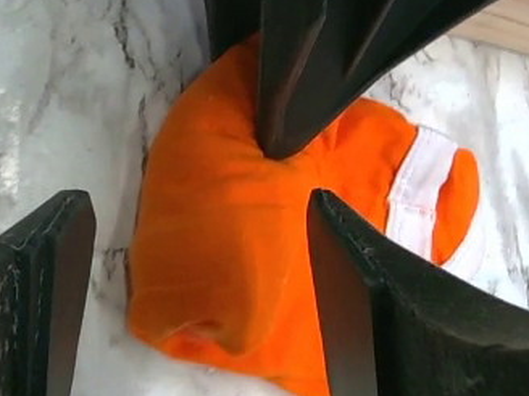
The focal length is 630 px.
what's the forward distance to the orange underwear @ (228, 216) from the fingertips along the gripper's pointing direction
1.2 cm
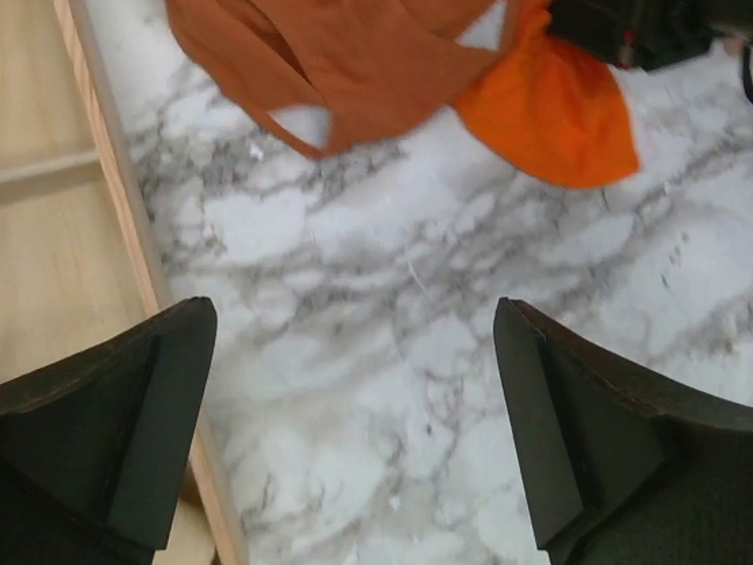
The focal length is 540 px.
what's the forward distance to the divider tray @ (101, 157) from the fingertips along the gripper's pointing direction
10.5 cm
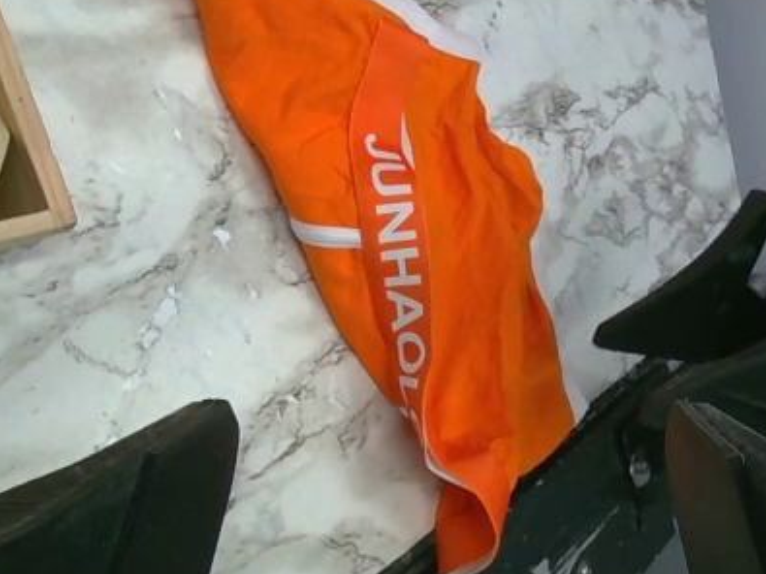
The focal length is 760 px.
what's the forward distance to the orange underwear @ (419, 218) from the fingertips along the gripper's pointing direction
17.9 cm
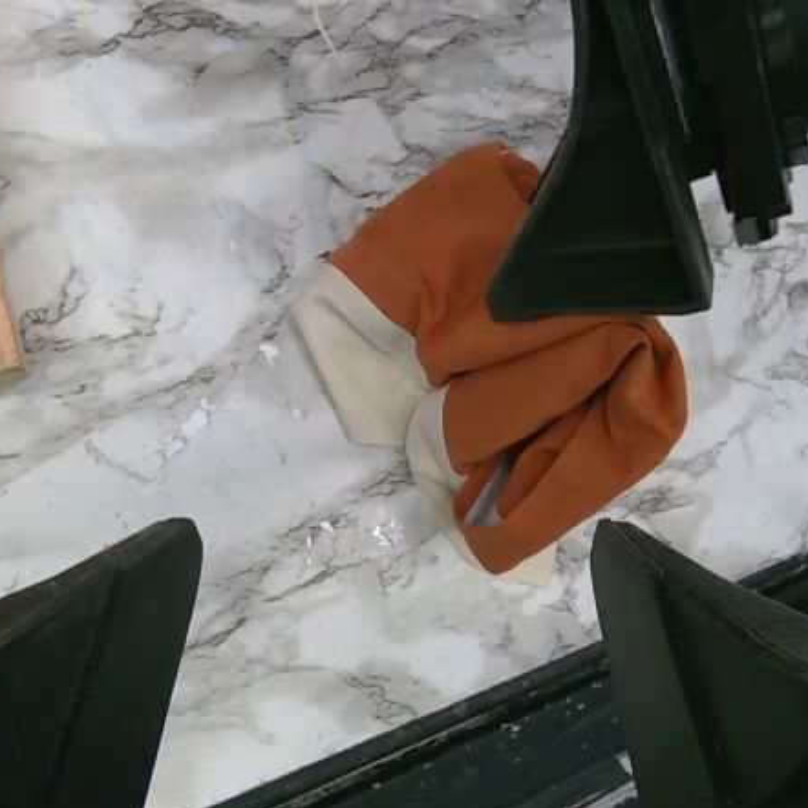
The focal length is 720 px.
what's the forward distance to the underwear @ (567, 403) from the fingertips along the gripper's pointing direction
9.6 cm
